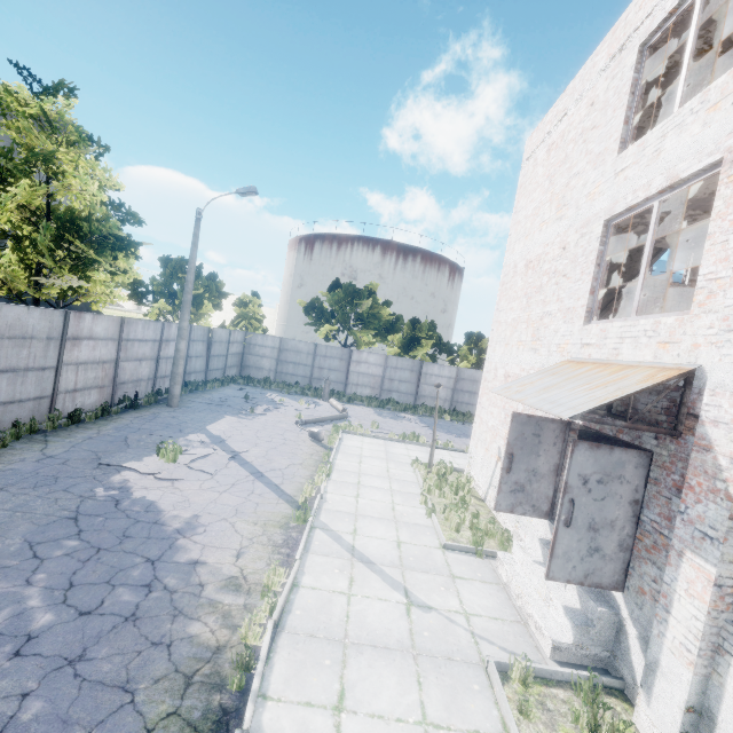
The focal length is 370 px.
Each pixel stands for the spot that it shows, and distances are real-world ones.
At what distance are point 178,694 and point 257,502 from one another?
4.91m

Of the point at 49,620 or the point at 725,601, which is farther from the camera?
the point at 49,620

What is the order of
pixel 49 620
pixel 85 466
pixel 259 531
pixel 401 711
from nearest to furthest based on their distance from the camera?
pixel 401 711, pixel 49 620, pixel 259 531, pixel 85 466

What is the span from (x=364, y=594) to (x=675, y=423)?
5441mm

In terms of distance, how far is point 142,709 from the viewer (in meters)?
3.93

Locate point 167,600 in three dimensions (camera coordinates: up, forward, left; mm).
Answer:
(-3490, 5461, 2961)

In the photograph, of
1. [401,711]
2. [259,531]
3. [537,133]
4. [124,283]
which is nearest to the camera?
[401,711]

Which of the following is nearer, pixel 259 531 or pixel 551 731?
pixel 551 731

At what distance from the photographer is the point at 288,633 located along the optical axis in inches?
206

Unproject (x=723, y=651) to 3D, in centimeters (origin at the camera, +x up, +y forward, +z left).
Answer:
(-312, 401, -391)

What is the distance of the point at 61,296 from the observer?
1337 cm

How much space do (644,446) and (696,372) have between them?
4.36 feet

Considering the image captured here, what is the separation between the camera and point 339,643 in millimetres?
5215

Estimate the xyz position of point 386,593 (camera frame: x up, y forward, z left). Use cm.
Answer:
(-399, 643, -35)

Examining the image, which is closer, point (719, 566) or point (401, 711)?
point (719, 566)

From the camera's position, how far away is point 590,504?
17.9 feet

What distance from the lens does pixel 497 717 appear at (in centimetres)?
450

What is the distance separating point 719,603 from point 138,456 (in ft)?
40.1

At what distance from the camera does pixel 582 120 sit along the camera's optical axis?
30.5 feet

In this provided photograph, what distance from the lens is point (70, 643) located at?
4.54 m

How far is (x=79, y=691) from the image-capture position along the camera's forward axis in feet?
13.1

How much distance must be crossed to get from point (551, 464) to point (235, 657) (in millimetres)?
6592

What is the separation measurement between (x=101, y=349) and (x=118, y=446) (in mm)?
4917
